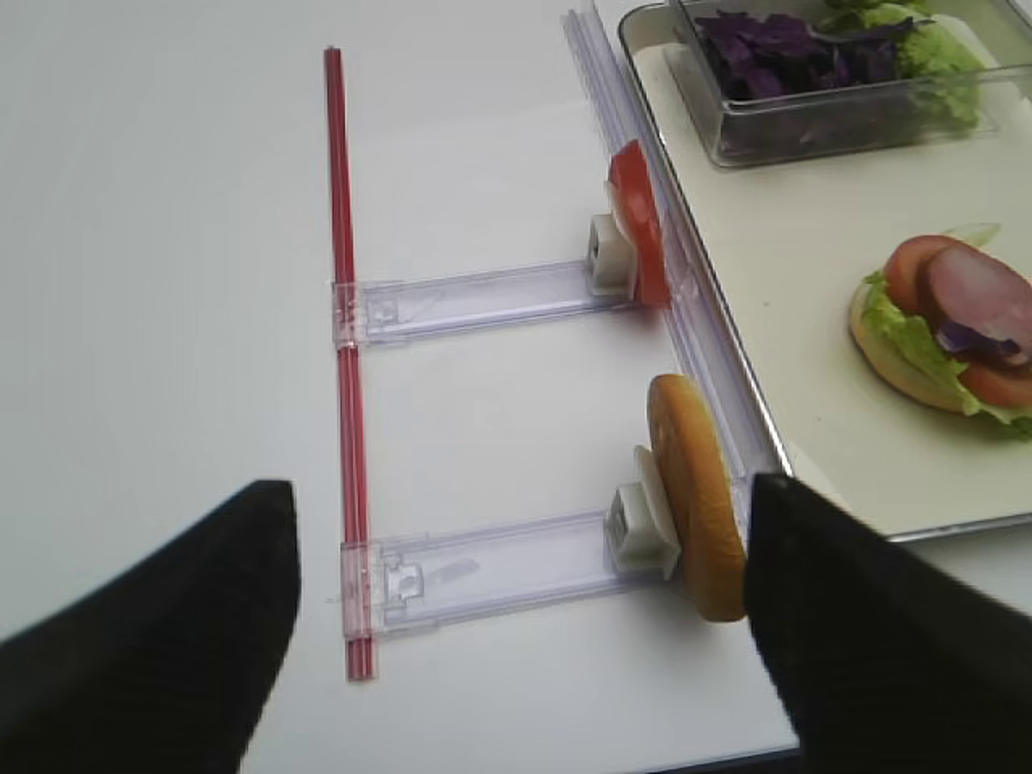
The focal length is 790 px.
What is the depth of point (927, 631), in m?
0.074
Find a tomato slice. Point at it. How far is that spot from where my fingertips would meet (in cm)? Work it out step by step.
Where the fingertips would meet: pixel (524, 532), depth ≈ 12.1 cm
Tomato slice: pixel (629, 170), depth ≈ 37.9 cm
Forward = object depth - fingertip depth = 37.9 - 12.1 = 25.8 cm
Right of the fingertips ≈ 5.3 cm
Down from the fingertips ≈ -11.4 cm
Distance = sqrt(forward^2 + right^2 + down^2) = sqrt(25.8^2 + 5.3^2 + (-11.4)^2) = 28.7 cm
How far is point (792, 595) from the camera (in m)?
0.102
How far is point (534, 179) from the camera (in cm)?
45.9
